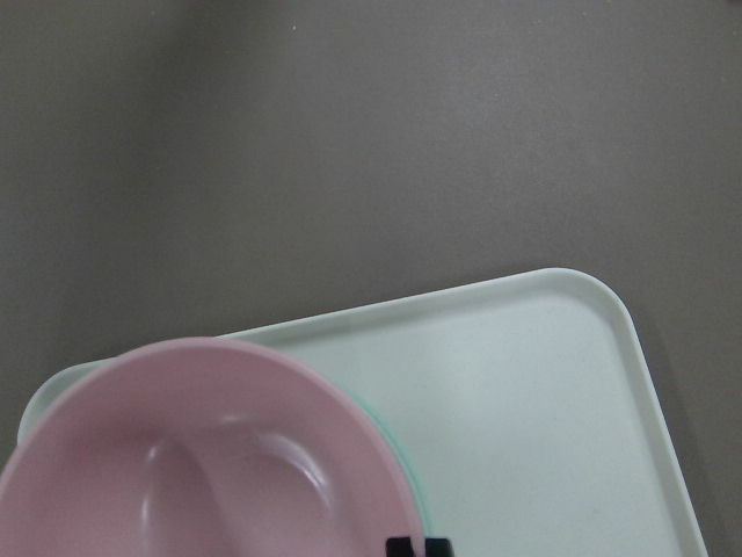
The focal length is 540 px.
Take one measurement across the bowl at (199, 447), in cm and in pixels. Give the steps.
True size: about 13.4 cm
Edges: (17, 447), (387, 447)
Size in pixels = 387 - 17 = 370 px
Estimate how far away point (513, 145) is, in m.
0.294
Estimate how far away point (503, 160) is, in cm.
29.3
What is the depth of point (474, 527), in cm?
24.5
